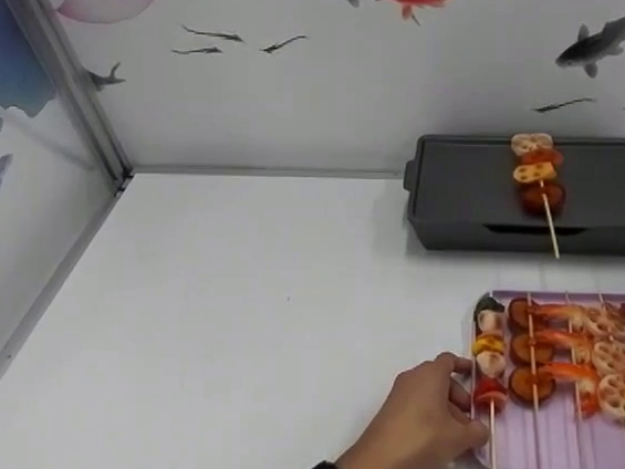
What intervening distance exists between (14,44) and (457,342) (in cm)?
67.1

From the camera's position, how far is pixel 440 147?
782mm

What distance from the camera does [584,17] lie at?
2.245ft

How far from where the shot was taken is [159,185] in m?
0.951

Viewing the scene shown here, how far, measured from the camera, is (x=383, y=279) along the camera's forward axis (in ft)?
2.379

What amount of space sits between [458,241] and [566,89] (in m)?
0.265

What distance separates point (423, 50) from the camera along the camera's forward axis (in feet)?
2.516

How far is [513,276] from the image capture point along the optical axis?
69.7 centimetres

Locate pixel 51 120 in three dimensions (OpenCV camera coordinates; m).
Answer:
(-0.353, -0.157, 0.899)

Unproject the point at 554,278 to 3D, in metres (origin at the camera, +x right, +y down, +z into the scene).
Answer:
(0.296, 0.054, 0.682)

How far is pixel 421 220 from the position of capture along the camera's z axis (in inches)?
27.51

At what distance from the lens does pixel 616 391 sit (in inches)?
21.39

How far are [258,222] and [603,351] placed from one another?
48.3 cm

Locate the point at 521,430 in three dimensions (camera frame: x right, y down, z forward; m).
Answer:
(0.206, 0.195, 0.554)

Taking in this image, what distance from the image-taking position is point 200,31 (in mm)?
831

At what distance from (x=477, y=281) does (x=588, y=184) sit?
7.51 inches
